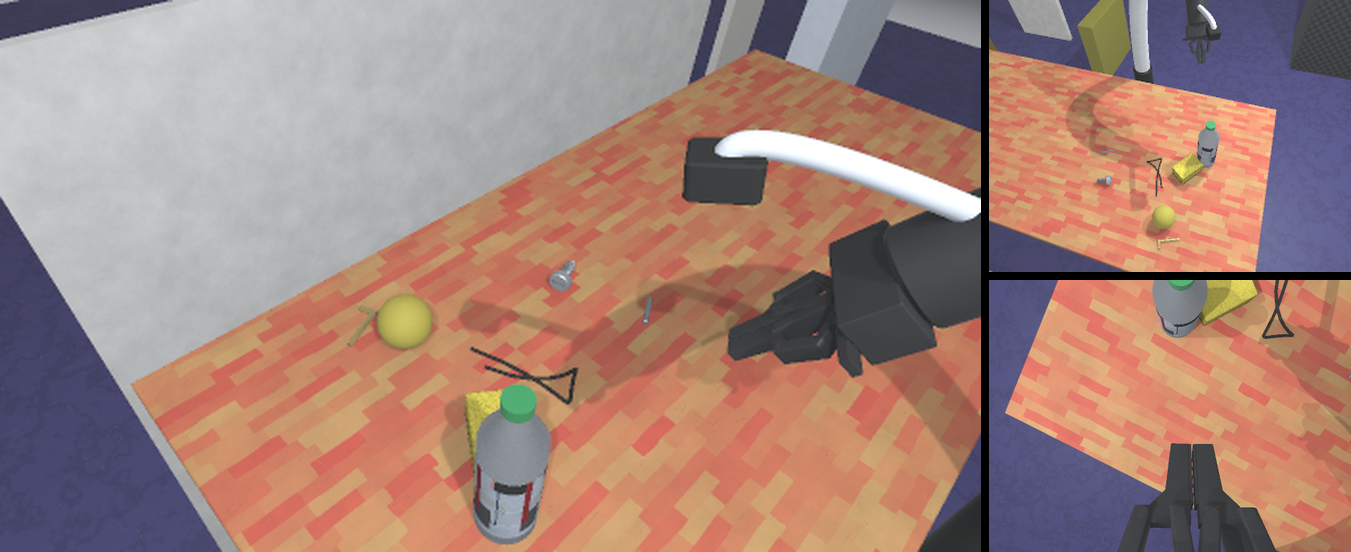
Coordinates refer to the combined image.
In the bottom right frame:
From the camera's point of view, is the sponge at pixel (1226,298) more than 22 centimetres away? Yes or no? Yes.
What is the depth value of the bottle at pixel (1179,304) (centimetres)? Depth: 25.5 centimetres.
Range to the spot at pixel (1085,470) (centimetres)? 142.6 centimetres.
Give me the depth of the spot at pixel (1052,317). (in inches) Approximately 16.4 inches.
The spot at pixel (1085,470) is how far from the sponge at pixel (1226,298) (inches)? 52.6 inches or so.
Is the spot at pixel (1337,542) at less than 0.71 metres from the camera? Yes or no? Yes.
